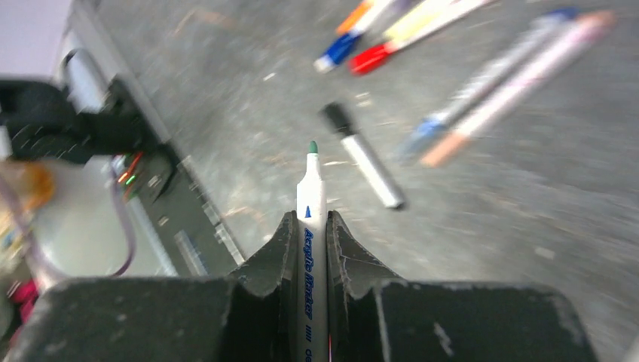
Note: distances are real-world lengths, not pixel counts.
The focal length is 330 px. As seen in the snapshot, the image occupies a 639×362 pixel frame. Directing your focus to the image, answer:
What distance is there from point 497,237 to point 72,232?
0.717 m

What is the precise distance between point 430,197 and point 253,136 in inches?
7.40

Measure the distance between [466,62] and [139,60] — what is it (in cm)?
43.2

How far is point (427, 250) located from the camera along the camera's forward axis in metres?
0.243

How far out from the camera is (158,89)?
43.2 cm

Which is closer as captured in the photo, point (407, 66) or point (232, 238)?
point (407, 66)

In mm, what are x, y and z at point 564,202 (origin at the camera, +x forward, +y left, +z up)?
(195, -149, -12)

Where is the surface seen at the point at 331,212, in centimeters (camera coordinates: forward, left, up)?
(13.9, -0.6, -1.3)

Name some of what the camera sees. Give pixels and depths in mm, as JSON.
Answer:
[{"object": "black-capped pen", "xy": [362, 154], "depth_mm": 262}, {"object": "uncapped green marker", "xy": [311, 196], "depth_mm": 135}]

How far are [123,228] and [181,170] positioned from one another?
0.182m

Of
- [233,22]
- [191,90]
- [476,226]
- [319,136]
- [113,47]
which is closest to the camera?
[476,226]

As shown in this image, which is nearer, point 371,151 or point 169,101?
point 371,151

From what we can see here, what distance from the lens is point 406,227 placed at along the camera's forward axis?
0.252 metres

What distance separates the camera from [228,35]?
0.351 m

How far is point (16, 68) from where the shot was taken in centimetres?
58.4

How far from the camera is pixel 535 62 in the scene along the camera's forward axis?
0.643 feet

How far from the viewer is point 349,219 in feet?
0.916

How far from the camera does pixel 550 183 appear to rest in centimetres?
19.9
